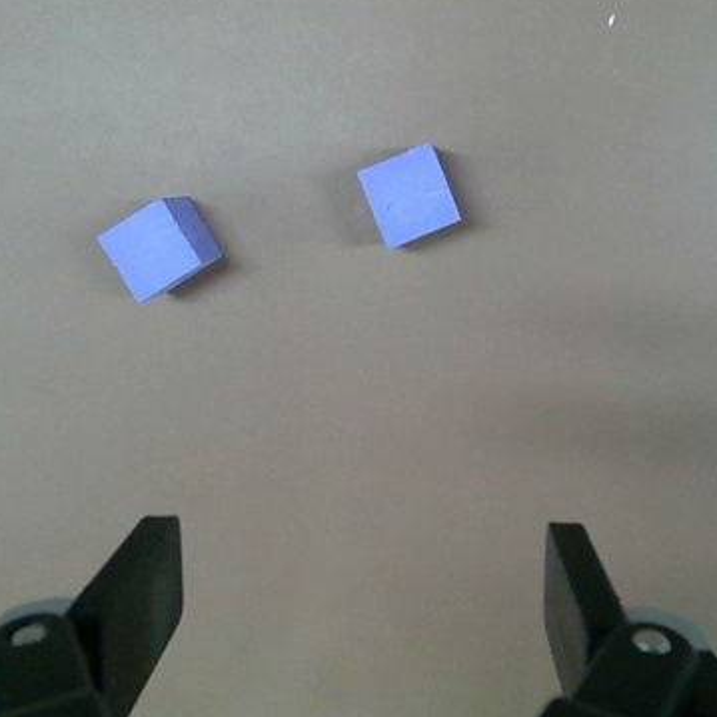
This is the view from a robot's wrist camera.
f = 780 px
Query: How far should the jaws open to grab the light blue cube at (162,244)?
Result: I'd estimate 7.7 centimetres.
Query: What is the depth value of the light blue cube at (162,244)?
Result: It's about 58.4 centimetres away.
